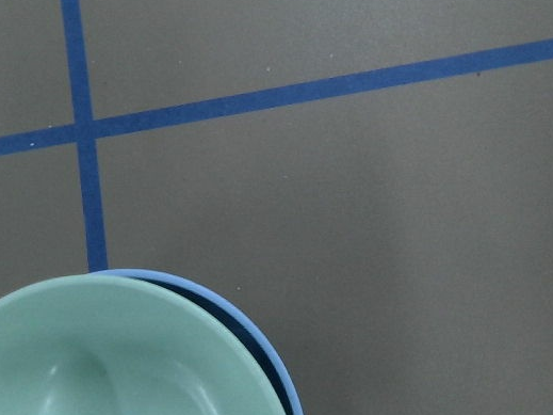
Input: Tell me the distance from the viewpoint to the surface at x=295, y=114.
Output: 24.8cm.
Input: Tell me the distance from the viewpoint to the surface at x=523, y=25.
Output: 25.0cm.
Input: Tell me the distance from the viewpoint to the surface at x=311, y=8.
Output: 25.5cm.
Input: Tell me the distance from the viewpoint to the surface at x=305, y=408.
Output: 22.8cm.
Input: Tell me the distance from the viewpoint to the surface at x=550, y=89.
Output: 24.5cm.
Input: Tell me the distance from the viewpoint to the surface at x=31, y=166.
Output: 24.8cm.
